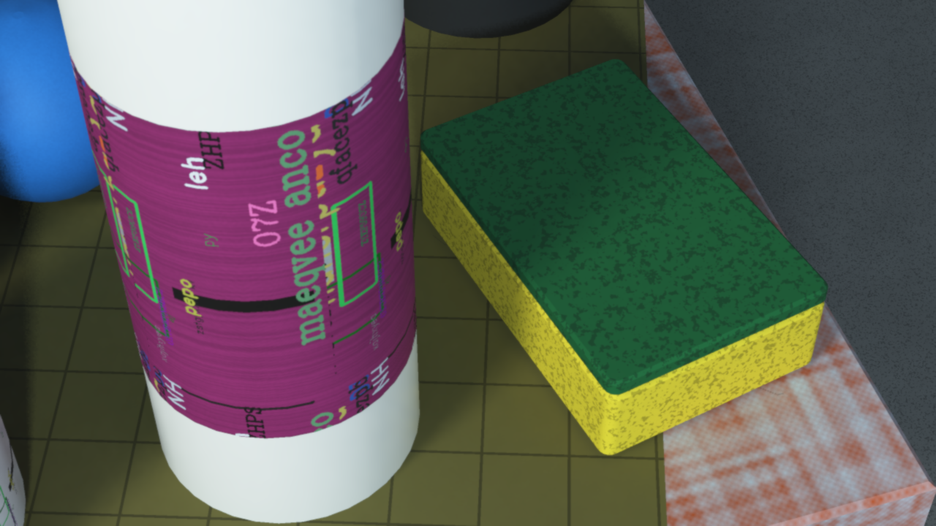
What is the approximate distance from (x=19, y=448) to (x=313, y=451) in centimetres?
9.7

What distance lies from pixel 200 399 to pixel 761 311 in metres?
0.158

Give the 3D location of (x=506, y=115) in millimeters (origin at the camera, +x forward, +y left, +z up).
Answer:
(530, -12, 46)

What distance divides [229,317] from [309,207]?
40 millimetres

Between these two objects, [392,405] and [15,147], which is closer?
[392,405]

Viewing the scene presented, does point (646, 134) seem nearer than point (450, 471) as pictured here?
No

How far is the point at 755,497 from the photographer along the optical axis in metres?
0.477

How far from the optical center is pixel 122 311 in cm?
52.3

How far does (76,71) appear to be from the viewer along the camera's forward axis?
0.375 metres

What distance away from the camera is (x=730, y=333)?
0.472 metres

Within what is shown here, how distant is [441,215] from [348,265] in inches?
5.20

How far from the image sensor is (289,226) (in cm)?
38.4

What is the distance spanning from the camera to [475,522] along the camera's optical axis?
1.547ft

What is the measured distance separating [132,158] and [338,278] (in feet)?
0.194

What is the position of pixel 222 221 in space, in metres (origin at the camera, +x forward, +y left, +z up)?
(0.381, 0.055, 0.009)

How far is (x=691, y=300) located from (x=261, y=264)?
0.464 ft

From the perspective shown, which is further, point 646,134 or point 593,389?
point 646,134

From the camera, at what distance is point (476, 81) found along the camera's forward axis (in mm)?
593

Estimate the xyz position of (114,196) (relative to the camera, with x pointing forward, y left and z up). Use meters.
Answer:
(0.395, 0.082, 0.015)

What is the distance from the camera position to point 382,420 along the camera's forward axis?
459 mm

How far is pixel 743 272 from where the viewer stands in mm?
486
